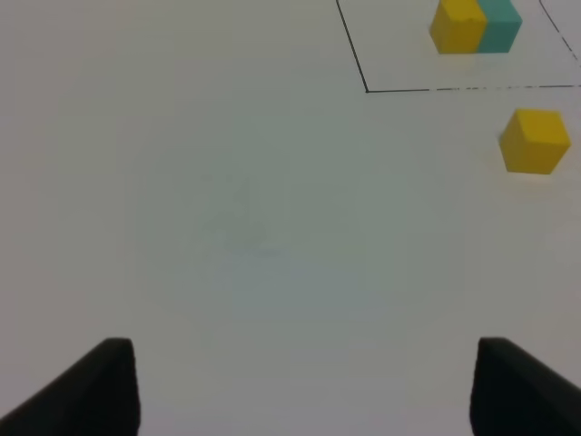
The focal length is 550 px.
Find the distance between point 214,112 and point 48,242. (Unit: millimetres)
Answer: roughly 188 millimetres
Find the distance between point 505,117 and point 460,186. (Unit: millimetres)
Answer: roughly 109 millimetres
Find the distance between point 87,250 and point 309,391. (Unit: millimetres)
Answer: roughly 193 millimetres
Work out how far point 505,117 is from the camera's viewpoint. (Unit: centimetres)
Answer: roughly 53.6 centimetres
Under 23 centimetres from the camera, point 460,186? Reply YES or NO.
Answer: NO
